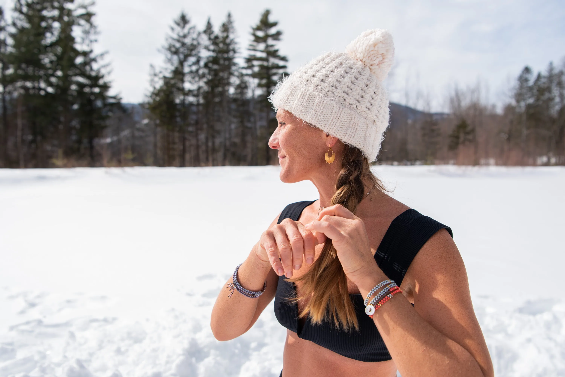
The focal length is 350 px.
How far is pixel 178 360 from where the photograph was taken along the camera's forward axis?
9.28ft

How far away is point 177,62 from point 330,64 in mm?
31182

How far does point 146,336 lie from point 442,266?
298 centimetres

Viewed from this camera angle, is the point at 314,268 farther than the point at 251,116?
No

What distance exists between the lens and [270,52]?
28359 millimetres

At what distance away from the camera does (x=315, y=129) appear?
1.51 metres

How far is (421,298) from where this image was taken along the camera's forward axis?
1.07 m

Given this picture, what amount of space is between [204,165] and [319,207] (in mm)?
20304

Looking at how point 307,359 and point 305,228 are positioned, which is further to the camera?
point 307,359

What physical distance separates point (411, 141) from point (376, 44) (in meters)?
44.8

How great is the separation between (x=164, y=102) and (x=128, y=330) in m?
28.5

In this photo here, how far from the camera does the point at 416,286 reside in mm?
1126

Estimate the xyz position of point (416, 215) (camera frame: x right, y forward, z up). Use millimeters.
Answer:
(483, 1259, -97)

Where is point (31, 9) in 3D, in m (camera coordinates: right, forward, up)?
(-17.22, 23.98, 12.30)

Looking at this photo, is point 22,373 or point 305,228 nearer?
point 305,228

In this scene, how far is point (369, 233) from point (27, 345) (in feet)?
10.4

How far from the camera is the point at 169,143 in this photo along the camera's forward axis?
103ft

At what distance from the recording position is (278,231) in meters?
1.10

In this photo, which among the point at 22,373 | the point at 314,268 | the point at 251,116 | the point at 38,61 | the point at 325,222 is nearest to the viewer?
the point at 325,222

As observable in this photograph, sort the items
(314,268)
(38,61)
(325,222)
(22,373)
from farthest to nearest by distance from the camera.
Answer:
(38,61) → (22,373) → (314,268) → (325,222)

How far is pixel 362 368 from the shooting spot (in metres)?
1.34

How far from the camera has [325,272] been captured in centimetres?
123

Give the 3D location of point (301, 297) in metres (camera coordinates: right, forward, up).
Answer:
(0.07, 1.37, -0.43)
